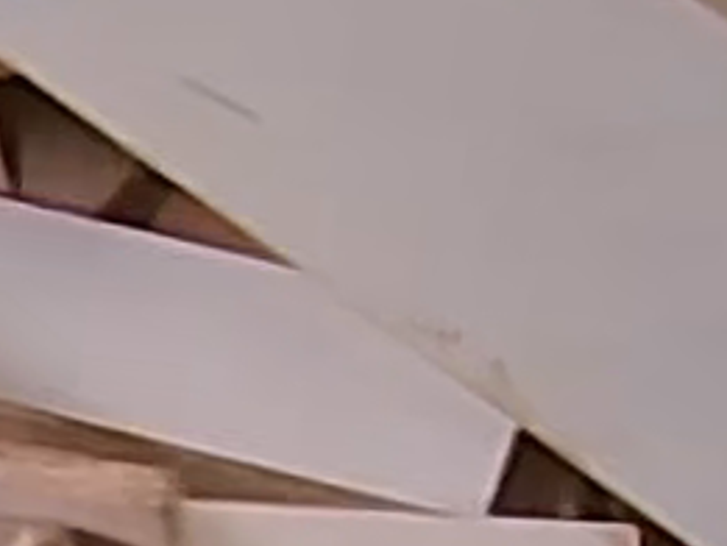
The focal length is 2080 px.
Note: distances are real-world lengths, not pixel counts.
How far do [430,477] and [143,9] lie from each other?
266 mm

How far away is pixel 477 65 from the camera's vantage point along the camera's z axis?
3.172 feet

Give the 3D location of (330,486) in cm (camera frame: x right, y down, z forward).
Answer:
(-1.4, 9.1, 88.3)

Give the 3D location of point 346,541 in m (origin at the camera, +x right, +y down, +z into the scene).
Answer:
(-0.007, 0.111, 0.853)

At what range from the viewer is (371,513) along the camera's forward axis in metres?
0.860

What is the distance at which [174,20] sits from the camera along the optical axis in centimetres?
98.4

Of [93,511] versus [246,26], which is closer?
[93,511]

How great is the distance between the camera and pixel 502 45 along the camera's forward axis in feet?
3.186

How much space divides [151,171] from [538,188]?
183 mm

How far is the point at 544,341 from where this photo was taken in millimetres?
894

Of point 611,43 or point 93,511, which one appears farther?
point 611,43

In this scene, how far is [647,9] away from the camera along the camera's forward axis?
0.974m

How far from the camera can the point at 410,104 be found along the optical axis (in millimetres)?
962

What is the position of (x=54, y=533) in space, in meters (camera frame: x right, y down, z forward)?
(-0.045, 0.038, 0.308)

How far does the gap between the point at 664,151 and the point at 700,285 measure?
0.068 m

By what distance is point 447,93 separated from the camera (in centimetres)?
96.4

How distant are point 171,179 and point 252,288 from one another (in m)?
0.070

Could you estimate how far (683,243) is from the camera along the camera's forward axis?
0.910 meters

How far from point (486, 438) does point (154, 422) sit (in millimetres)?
153

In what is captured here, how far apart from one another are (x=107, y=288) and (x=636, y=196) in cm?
24.1
